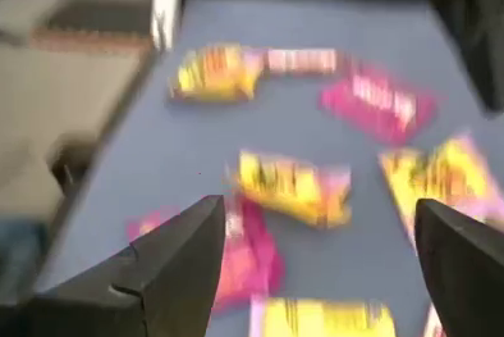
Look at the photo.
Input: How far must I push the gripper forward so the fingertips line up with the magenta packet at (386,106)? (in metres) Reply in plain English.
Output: The along-axis distance from the fingertips to the magenta packet at (386,106) works out to 0.237 m.
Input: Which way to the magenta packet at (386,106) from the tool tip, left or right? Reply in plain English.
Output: The side of the gripper that the magenta packet at (386,106) is on is the right.
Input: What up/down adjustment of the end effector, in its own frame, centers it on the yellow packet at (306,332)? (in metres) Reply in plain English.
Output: The up/down move of the end effector in its own frame that lines it up with the yellow packet at (306,332) is 0.113 m down.
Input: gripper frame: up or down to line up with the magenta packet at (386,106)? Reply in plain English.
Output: For pointing at the magenta packet at (386,106), the required vertical shift in the gripper frame is down.
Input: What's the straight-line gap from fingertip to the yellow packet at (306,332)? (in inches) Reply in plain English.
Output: Measured at the fingertips, my distance to the yellow packet at (306,332) is 5.2 in.
